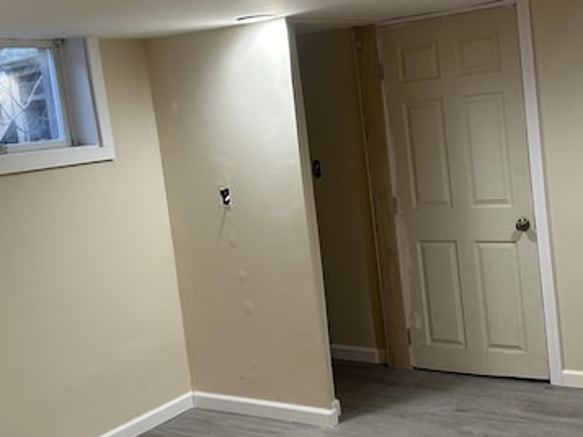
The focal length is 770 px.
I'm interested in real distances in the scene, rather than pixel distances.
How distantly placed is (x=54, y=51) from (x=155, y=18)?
2.65 ft

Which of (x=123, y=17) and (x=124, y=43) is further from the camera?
(x=124, y=43)

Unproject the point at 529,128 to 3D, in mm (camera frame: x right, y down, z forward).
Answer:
(1169, -443, 3674)

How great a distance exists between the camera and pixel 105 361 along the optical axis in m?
3.83

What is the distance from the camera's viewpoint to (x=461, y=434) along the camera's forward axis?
3.46m

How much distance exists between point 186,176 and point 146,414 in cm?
121

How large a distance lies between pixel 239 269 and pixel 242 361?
479mm

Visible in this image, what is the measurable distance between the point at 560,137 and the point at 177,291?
2126 mm

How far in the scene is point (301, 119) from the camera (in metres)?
3.59

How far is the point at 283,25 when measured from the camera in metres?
3.52

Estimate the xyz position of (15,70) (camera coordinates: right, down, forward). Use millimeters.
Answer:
(-1246, -676, 3617)

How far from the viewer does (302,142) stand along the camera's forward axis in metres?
3.61

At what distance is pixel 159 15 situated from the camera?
10.1ft

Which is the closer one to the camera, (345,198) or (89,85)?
(89,85)

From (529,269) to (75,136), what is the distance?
92.1 inches

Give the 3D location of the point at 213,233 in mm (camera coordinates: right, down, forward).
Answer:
(-392, 76, 3986)

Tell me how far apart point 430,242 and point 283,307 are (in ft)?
3.06

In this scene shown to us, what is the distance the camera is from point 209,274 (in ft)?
13.3

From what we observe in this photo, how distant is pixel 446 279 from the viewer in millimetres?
4167

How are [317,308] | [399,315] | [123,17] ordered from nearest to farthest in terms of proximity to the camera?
[123,17], [317,308], [399,315]

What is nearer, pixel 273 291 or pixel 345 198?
pixel 273 291

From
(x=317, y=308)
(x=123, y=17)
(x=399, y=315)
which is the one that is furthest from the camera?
(x=399, y=315)

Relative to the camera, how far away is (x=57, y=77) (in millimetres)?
3777
